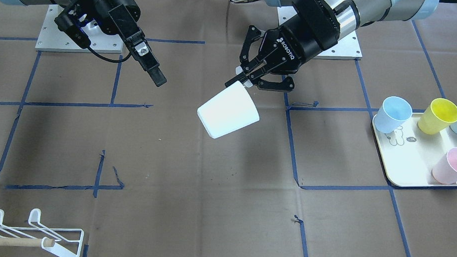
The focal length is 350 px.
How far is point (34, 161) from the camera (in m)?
0.867
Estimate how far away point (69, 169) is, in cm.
86.2
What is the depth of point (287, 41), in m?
0.566
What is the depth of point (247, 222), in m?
0.819
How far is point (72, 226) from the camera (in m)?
0.792
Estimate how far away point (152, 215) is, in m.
0.812
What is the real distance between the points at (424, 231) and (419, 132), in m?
0.273
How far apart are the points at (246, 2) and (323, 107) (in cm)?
44.9
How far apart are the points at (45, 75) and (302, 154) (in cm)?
75.8
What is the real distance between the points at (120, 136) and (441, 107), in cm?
85.9
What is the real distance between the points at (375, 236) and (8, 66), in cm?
109.1
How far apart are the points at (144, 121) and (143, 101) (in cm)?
6.7
